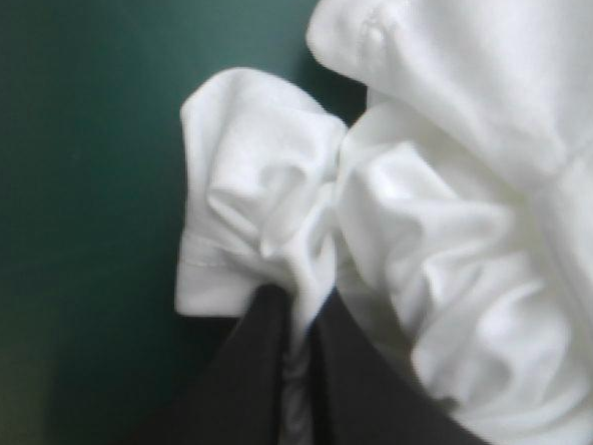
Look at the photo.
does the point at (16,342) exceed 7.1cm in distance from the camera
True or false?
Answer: true
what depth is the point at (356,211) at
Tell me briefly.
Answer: Close to 11.9cm.
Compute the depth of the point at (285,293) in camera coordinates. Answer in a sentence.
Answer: The depth is 11.2cm.
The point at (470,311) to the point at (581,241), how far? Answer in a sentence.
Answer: I'd say 2.5cm.
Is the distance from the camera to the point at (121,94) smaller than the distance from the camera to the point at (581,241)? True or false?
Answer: false
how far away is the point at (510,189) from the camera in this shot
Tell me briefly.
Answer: Looks like 11.1cm.
